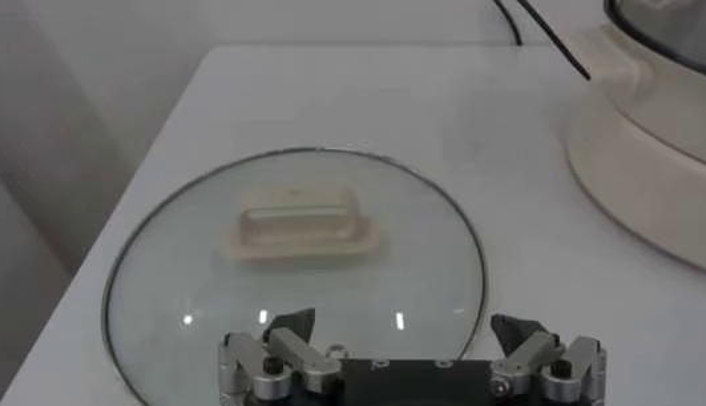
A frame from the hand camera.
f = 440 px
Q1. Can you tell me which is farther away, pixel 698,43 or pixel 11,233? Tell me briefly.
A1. Pixel 11,233 is deeper.

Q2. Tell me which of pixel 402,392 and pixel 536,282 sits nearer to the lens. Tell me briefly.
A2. It looks like pixel 402,392 is nearer.

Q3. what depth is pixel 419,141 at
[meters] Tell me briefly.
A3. Maybe 0.479 m.

